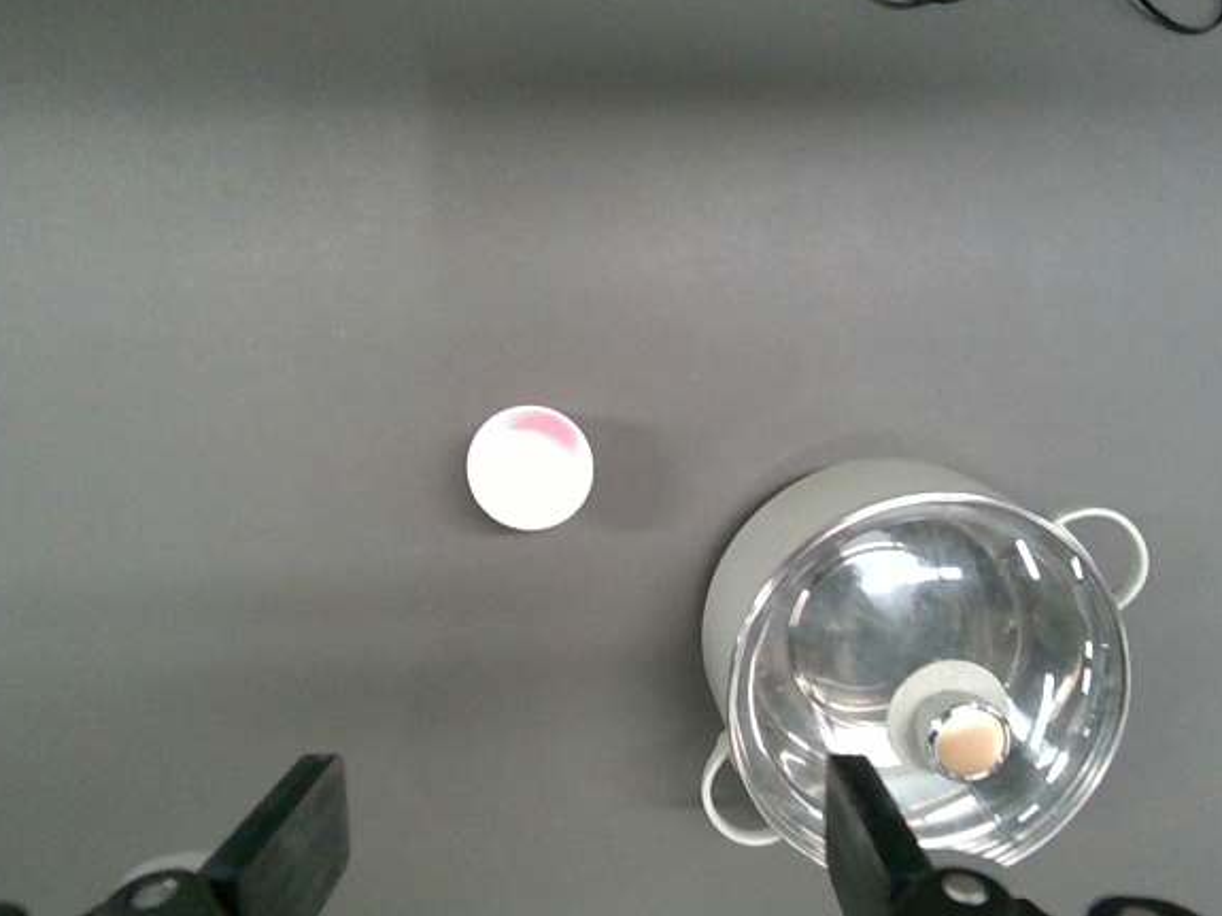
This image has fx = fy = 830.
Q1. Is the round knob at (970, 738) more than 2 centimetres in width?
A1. yes

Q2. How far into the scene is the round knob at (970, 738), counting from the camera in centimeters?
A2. 42.5

